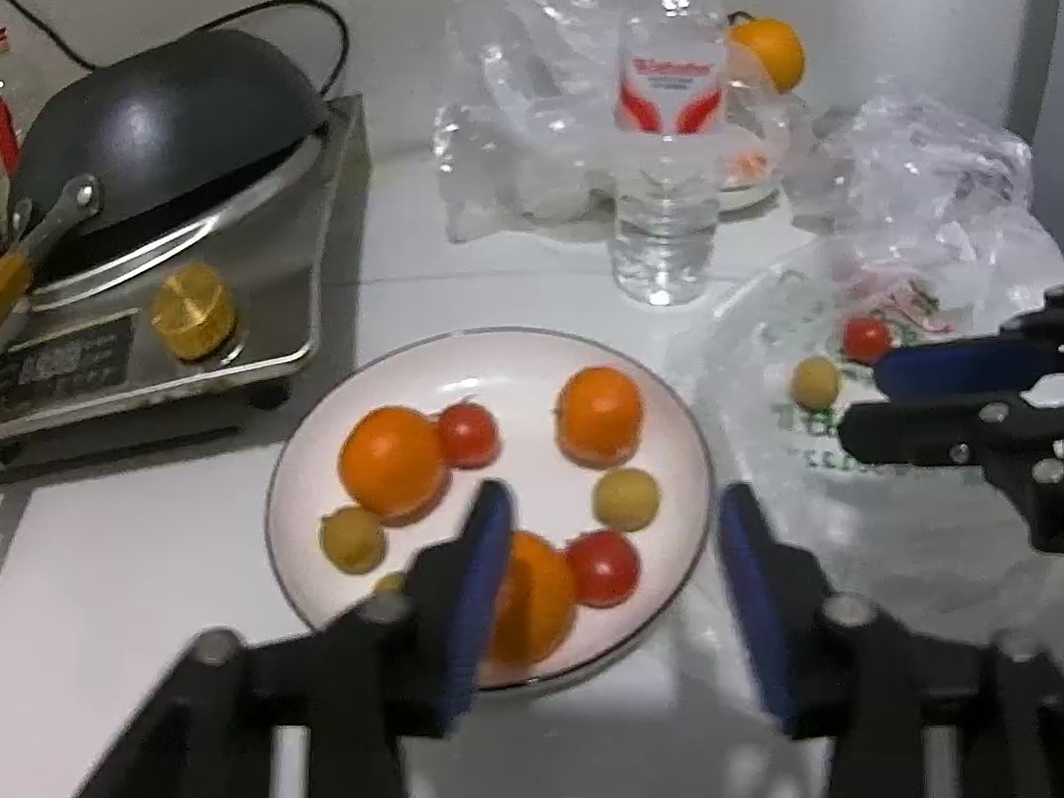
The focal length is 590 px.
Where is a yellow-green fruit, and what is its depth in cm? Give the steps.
Location: (626, 496)
Edge pixels: (593, 500), (659, 500)
Apparent size = 659 - 593 = 66 px
Real size ≈ 2.5 cm
Distance = focal length * real size / apparent size = 590 * 2.5 / 66 = 22.3 cm
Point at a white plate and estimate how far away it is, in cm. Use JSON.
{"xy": [515, 376], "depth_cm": 27.9}
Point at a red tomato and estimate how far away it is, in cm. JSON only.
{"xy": [605, 565], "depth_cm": 18.9}
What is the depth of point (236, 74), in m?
0.327
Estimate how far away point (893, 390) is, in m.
0.174
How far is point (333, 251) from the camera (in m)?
0.420
